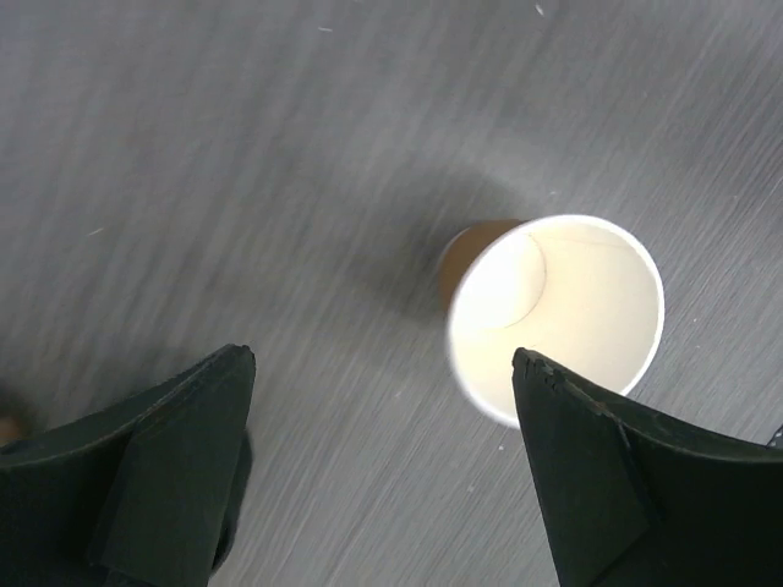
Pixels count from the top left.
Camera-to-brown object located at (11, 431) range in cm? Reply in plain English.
The distance between the lens and the brown object located at (11, 431) is 25.4 cm.

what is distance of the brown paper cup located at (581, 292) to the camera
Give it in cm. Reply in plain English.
Measured from the camera, the brown paper cup located at (581, 292) is 23.3 cm away.

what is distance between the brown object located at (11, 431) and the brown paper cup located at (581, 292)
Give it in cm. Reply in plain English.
The distance from the brown object located at (11, 431) to the brown paper cup located at (581, 292) is 30.5 cm.

